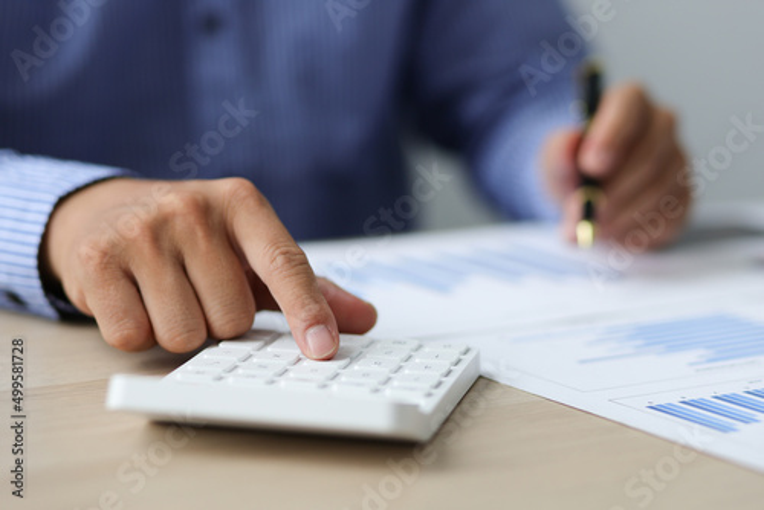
How far into the scene is the black pen seen at (589,182), counting from the camera, in millimeters? Reply in plain English.
Answer:
The camera sees the black pen seen at (589,182) at a depth of 780 millimeters.
In the actual world, the black pen seen at (589,182) is how far from the white calculator seen at (309,385), in millimeters? Reply in plain English.
Answer:
Straight-line distance, the black pen seen at (589,182) to the white calculator seen at (309,385): 366 millimeters.
